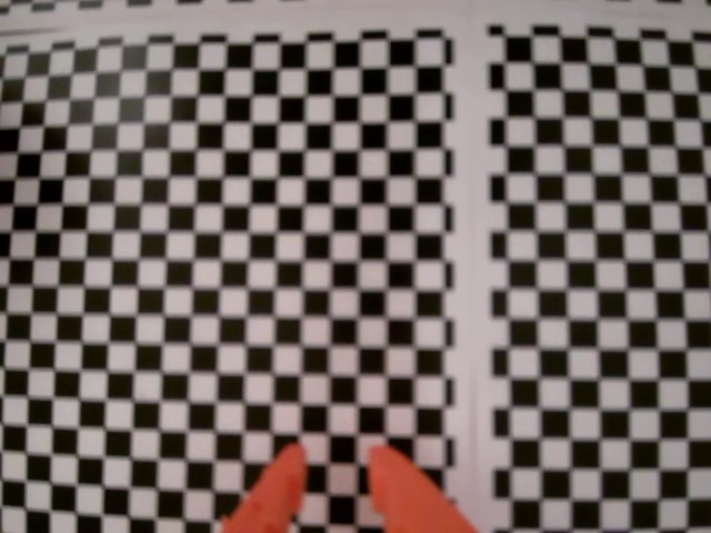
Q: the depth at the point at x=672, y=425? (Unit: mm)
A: 89 millimeters
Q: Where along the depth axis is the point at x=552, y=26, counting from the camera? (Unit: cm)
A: 9.0 centimeters
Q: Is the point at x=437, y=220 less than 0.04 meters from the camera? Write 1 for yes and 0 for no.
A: 0
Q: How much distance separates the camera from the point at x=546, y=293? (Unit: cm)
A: 9.0 centimeters
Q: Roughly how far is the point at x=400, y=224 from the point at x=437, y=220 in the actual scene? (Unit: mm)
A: 9 millimeters
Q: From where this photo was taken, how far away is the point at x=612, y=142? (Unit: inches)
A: 3.6 inches
